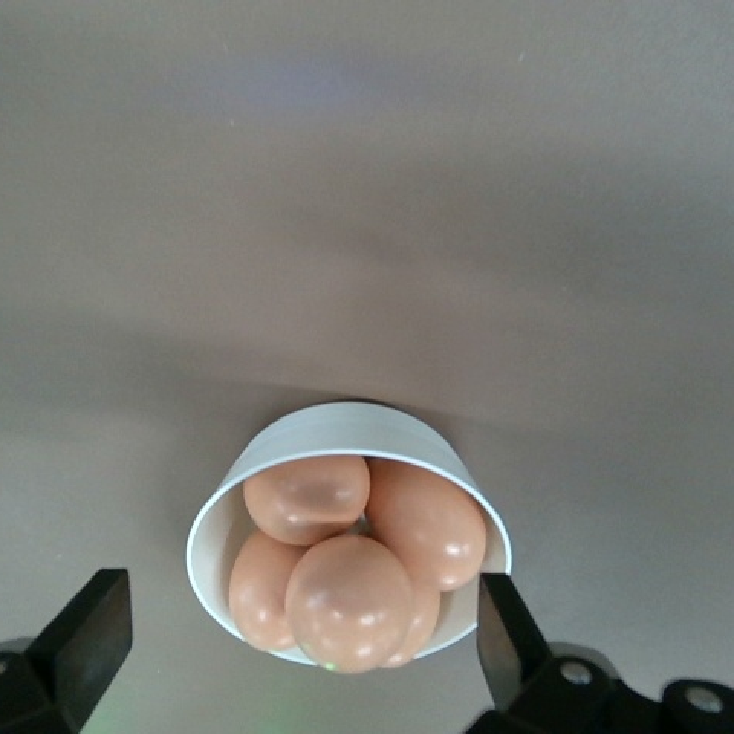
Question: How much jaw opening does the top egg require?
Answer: 4.2 cm

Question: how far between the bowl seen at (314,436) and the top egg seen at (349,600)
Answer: 5.3 cm

